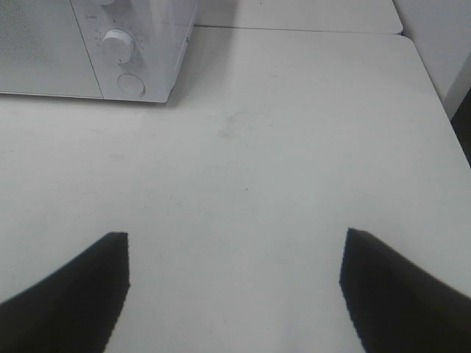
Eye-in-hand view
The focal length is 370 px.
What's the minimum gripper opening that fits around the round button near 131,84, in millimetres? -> 35 mm
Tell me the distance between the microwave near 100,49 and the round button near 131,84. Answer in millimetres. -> 58 mm
